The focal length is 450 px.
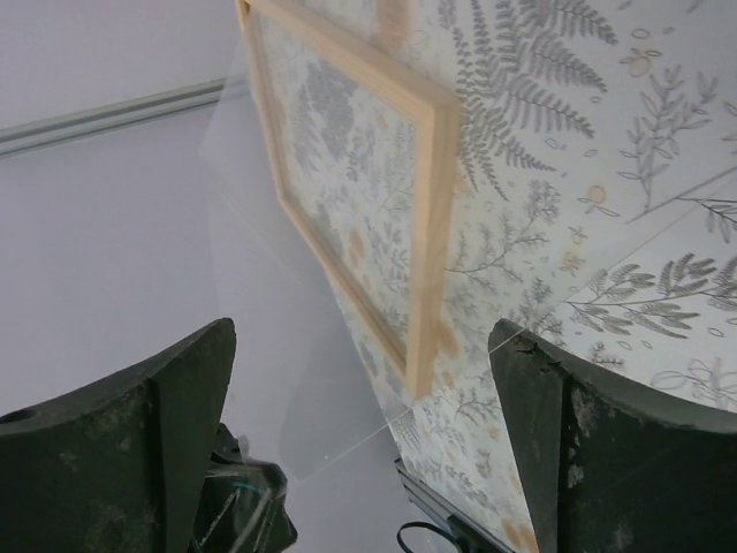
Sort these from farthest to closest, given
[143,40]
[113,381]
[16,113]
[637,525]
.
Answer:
[16,113] > [143,40] > [113,381] > [637,525]

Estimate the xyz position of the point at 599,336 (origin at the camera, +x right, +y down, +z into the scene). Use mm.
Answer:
(123, 31, 237)

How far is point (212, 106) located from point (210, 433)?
2.581ft

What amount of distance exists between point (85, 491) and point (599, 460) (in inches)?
3.44

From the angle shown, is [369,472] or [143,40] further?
[369,472]

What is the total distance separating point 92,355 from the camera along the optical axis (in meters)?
0.696

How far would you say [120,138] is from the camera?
2.445 feet

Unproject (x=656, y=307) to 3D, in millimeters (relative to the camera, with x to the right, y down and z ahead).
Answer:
(129, 13, 198)

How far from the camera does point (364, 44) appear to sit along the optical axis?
343mm

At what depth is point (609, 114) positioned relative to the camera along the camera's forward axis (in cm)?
18.5

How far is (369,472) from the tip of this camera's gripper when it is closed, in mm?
719

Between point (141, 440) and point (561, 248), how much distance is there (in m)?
0.216

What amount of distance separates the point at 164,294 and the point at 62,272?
0.153 m

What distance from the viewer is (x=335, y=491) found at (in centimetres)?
77.1

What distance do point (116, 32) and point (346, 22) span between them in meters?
0.391

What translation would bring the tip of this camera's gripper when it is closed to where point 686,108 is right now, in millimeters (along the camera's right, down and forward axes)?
(115, -77, 8)

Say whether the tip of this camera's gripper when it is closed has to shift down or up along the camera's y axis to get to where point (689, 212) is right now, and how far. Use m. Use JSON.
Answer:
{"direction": "up", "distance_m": 0.042}

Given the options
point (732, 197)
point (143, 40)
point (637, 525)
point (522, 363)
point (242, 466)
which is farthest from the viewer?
point (143, 40)

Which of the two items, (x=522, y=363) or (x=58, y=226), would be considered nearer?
(x=522, y=363)

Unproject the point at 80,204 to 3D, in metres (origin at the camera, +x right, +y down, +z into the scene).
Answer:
(-0.460, -0.118, 0.717)

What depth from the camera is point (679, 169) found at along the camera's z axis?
0.167m

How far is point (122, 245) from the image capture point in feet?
2.386

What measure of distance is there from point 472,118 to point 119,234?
2.153 feet

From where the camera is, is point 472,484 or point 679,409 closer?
point 679,409

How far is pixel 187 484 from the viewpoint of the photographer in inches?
4.34

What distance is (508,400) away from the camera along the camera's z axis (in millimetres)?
132

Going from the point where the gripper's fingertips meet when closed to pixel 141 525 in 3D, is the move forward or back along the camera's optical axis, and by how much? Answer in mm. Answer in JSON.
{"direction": "back", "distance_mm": 61}
